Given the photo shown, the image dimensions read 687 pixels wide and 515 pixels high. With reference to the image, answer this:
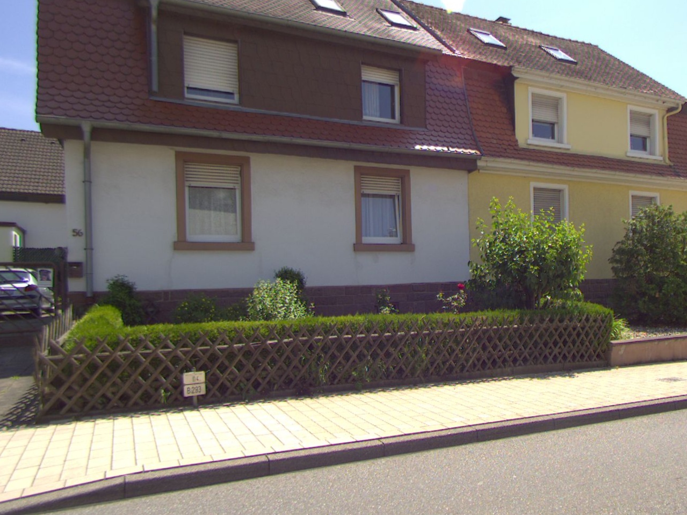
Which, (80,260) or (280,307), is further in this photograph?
(80,260)

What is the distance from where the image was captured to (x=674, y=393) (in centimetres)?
611

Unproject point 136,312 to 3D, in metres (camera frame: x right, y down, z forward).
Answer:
(-3.59, 0.94, 9.82)

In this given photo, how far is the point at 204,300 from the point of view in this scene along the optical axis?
9523mm

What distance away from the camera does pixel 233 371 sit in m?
6.47

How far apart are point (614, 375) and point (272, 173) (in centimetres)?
737

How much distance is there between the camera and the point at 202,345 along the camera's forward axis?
20.5ft

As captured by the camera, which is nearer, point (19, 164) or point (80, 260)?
point (80, 260)

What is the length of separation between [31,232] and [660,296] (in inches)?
978

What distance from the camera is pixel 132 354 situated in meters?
5.98

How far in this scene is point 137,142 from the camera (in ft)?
33.6

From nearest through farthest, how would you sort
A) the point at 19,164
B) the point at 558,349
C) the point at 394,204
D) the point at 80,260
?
the point at 558,349, the point at 80,260, the point at 394,204, the point at 19,164

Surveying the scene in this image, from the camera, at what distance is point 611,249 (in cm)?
1288

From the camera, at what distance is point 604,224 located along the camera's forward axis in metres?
14.2

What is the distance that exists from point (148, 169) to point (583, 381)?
8.31 meters

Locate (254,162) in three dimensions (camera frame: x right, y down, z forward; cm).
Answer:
(-173, -181, 1100)

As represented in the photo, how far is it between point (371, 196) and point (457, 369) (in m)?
5.87

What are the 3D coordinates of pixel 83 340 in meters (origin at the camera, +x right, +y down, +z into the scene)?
(-2.73, 0.86, 5.99)

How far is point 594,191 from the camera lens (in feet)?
46.1

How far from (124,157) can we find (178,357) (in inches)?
213

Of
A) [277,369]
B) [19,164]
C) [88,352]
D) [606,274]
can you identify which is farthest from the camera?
[19,164]

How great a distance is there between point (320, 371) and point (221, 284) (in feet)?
14.8

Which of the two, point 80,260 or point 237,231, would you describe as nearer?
point 80,260
